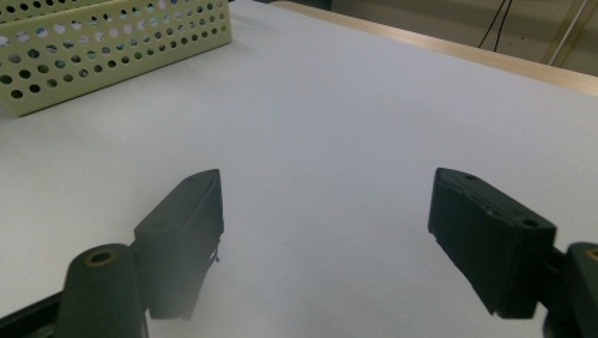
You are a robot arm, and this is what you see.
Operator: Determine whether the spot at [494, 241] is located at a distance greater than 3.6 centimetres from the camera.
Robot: yes
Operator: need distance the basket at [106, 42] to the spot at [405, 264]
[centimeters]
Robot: approximately 35.8 centimetres
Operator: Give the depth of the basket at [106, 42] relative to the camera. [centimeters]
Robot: approximately 32.4 centimetres
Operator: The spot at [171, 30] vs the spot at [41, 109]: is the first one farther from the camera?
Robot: yes
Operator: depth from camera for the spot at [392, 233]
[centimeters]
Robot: approximately 19.5 centimetres
